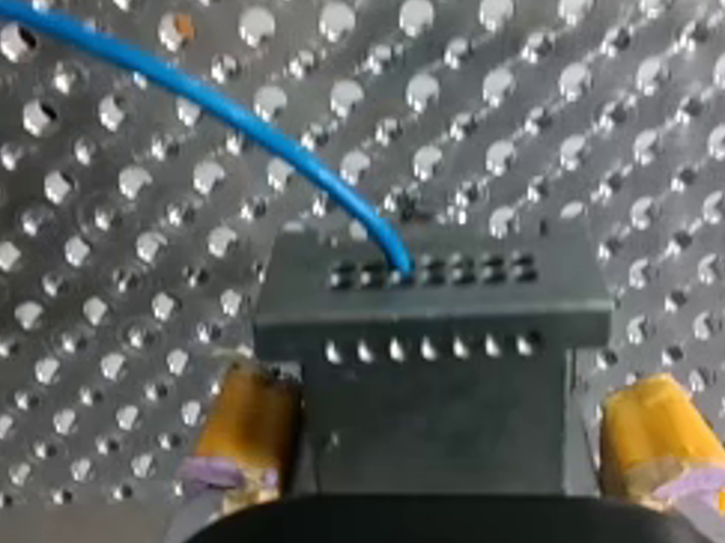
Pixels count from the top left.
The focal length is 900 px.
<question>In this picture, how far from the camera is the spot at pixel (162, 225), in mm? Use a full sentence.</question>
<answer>The z-distance from the camera to the spot at pixel (162, 225) is 258 millimetres.</answer>
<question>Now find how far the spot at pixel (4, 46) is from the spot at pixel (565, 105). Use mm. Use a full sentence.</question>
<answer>distance from the spot at pixel (565, 105) to the spot at pixel (4, 46) is roughly 144 millimetres</answer>
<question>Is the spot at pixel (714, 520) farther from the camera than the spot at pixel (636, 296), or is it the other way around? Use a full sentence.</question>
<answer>Between the spot at pixel (636, 296) and the spot at pixel (714, 520), the one that lies farther from the camera is the spot at pixel (636, 296).</answer>
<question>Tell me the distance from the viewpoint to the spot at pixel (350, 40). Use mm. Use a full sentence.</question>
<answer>The scene depth at the spot at pixel (350, 40) is 229 millimetres.</answer>
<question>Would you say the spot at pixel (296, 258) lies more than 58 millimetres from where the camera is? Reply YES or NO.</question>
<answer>YES</answer>
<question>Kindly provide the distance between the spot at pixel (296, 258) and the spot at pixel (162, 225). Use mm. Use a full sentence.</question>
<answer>The 3D distance between the spot at pixel (296, 258) and the spot at pixel (162, 225) comes to 145 millimetres.</answer>
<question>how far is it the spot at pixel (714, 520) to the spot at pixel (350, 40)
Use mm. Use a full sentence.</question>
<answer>The distance from the spot at pixel (714, 520) to the spot at pixel (350, 40) is 158 millimetres.</answer>
